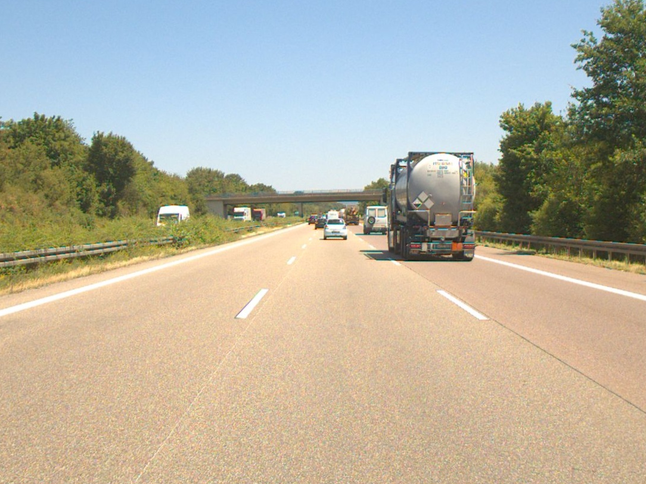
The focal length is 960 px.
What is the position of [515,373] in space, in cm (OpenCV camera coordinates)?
(191, 124, 952)

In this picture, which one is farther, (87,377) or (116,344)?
(116,344)

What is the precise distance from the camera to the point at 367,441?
21.9 feet

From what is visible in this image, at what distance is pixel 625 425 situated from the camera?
7.23 meters

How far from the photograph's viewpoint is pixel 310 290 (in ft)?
66.4

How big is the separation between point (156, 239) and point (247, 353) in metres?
29.8

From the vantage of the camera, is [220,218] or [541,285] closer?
[541,285]

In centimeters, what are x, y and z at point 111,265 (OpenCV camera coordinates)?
(-673, 69, 3077)

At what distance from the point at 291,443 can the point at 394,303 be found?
10.7 metres

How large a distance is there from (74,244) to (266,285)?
8.88 m

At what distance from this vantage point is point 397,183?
44514 mm

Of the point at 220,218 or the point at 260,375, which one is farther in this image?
the point at 220,218

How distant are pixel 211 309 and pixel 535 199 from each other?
50792mm

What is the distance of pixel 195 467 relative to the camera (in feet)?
19.9

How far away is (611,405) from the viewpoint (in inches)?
312

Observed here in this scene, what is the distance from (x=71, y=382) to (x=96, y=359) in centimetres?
132

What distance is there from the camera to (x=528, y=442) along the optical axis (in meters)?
6.74

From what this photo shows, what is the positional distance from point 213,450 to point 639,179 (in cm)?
3616

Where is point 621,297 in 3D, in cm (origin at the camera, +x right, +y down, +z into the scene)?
(581, 104, 1867)

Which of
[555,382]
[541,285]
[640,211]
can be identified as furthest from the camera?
[640,211]

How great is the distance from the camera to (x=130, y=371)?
971 centimetres

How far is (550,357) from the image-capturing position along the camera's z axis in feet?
34.9

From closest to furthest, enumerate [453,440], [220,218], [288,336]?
[453,440]
[288,336]
[220,218]
